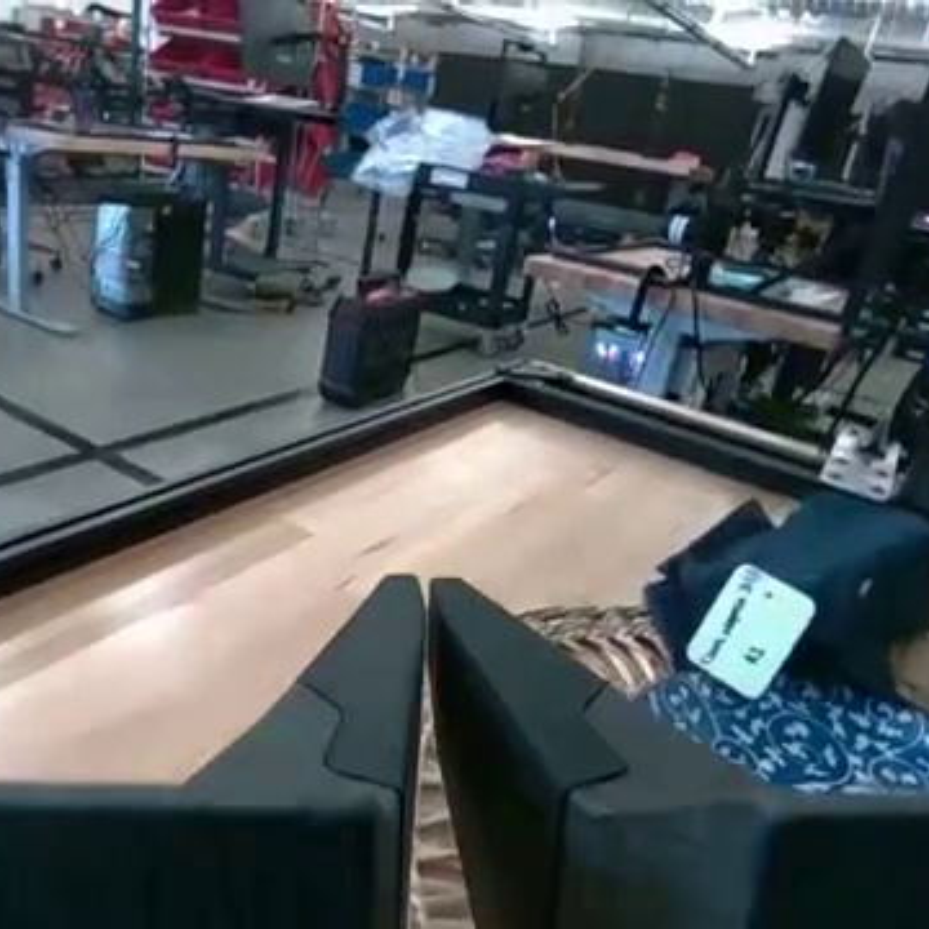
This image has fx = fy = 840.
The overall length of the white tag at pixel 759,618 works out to 0.05 m.
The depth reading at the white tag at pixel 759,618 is 0.38 m.
